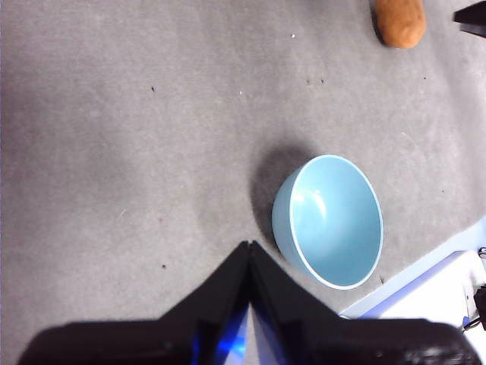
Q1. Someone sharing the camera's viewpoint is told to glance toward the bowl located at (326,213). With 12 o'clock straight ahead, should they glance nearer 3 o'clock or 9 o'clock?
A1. 3 o'clock

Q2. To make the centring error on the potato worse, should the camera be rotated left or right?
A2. left

